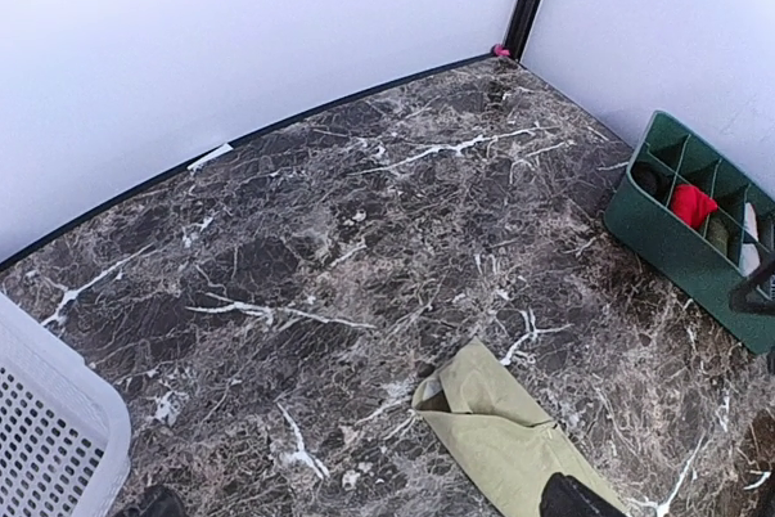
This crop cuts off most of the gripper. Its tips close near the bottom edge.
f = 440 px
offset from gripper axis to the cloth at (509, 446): 11.6 cm to the right, then 15.6 cm down
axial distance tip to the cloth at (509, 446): 16.7 cm
